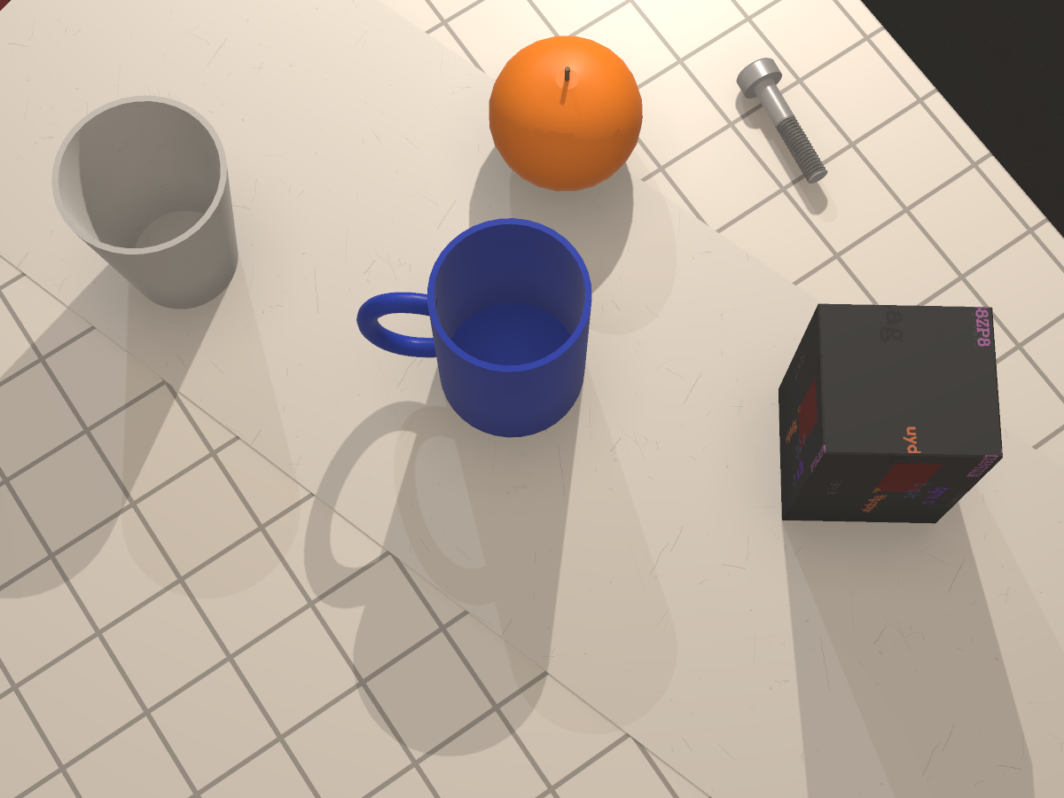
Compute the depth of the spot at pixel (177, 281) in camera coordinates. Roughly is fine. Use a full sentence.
Along the camera's viewing axis, the spot at pixel (177, 281) is 80cm out.

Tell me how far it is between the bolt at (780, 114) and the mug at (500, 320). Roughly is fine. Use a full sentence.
The bolt at (780, 114) and the mug at (500, 320) sit about 19cm from each other.

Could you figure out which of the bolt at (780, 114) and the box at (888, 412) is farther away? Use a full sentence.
Checking the bolt at (780, 114) against the box at (888, 412), the farther from the camera turns out to be the bolt.

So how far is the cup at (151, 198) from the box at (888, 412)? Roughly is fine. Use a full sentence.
The actual distance between the cup at (151, 198) and the box at (888, 412) is close to 39cm.

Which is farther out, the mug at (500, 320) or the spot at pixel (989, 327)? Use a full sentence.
Between the mug at (500, 320) and the spot at pixel (989, 327), the more distant from the lens is the mug at (500, 320).

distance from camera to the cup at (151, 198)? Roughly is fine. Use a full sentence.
Relative to the camera, the cup at (151, 198) sits at a depth of 84cm.

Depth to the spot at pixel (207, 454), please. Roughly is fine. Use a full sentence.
In this image, the depth of the spot at pixel (207, 454) is roughly 82cm.

